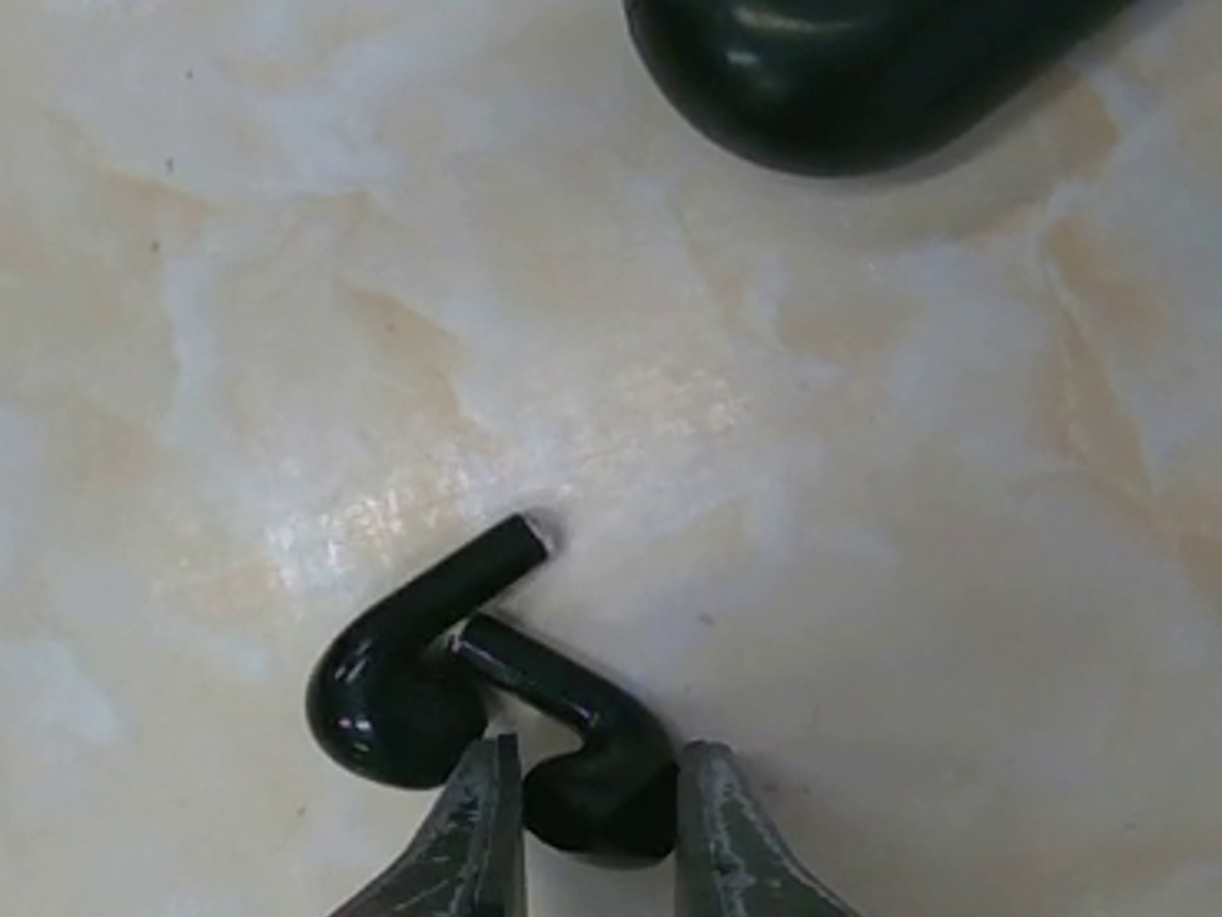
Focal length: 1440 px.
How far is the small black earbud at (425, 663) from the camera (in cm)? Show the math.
Physical size ≈ 3.3 cm
Edges: (345, 769), (531, 527)
Size in the image = √((531 - 345)² + (769 - 527)²) = 305 px
Depth = focal length × physical size / size in the image = 1440 × 3.3 / 305 = 15.6 cm
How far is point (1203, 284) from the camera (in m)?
0.139
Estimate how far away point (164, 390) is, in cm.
15.7
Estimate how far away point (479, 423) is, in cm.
15.2
